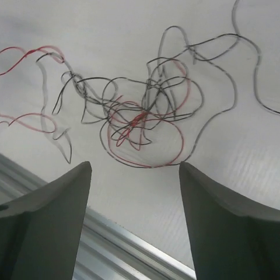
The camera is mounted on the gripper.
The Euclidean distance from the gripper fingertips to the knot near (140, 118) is 17.5 cm.
